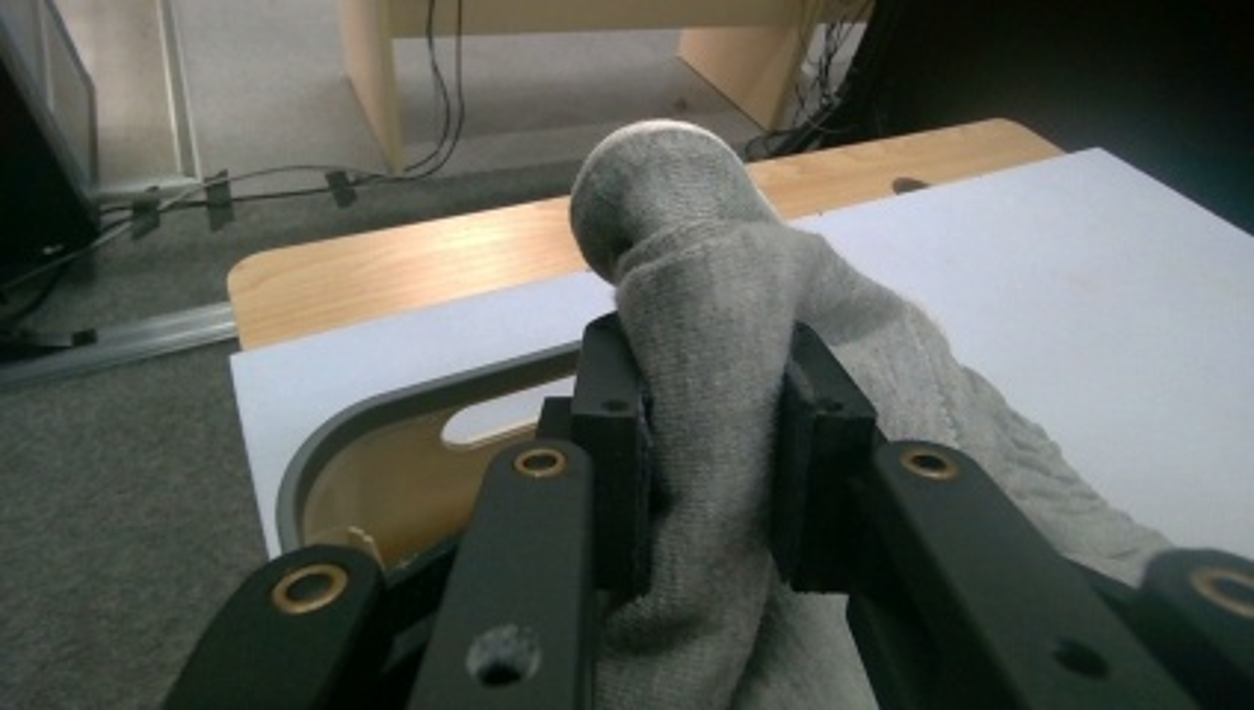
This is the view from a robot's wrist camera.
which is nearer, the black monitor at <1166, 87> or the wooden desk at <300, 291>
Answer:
The wooden desk
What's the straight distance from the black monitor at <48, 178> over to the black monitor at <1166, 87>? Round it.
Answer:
75 inches
